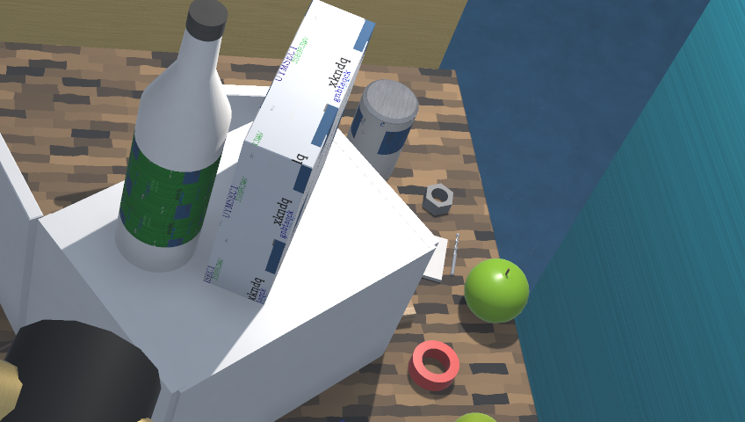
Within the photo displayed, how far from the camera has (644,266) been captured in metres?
1.979

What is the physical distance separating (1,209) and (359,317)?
361mm

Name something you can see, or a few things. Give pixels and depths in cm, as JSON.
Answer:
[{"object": "bottle", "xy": [176, 149], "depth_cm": 116.2}]

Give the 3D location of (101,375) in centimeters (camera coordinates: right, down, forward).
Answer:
(-17.7, 10.8, 93.6)

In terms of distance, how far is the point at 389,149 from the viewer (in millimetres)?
1643

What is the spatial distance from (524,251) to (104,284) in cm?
157.8

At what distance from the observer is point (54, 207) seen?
156.5 centimetres

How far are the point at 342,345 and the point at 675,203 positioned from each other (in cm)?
65.2

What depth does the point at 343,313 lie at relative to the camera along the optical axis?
136.3 cm

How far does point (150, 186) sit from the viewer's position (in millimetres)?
1206

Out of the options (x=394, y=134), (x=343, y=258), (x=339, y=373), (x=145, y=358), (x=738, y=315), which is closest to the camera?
(x=145, y=358)

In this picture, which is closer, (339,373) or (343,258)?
(343,258)

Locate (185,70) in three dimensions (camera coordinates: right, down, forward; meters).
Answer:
(-0.147, -0.110, 1.123)

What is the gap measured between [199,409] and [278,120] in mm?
294

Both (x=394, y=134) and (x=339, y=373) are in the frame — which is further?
(x=394, y=134)

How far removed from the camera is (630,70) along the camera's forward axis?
10.327 feet

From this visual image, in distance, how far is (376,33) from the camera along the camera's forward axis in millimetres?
1870

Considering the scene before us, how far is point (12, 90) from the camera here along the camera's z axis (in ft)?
5.403
